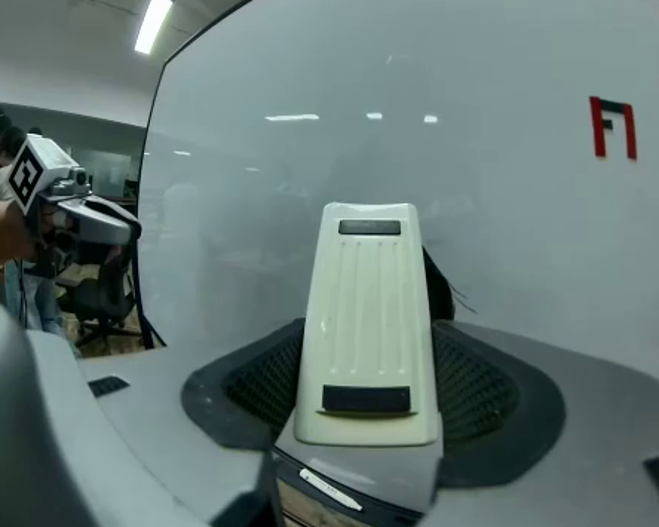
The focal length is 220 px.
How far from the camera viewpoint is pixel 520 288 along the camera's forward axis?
15.2 cm

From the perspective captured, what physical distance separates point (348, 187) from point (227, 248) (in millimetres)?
230

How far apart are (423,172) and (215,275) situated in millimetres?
361

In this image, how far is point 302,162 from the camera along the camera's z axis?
0.250 metres

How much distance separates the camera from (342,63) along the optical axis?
198mm

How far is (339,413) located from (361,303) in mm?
44

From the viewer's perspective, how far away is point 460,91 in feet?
0.467

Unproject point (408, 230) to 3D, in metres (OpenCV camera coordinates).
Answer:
(0.036, -0.014, 0.096)

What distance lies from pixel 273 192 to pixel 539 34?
35.6 centimetres

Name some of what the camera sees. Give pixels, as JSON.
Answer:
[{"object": "eraser", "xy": [330, 489]}]

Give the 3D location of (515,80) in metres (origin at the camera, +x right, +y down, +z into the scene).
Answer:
(0.162, -0.155, 0.113)

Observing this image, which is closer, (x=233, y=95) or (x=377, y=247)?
(x=377, y=247)

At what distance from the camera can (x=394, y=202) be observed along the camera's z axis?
0.199 meters

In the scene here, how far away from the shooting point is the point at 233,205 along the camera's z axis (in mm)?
331

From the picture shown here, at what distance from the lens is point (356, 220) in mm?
102

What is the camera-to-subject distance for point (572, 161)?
106mm

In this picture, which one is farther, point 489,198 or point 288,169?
point 288,169
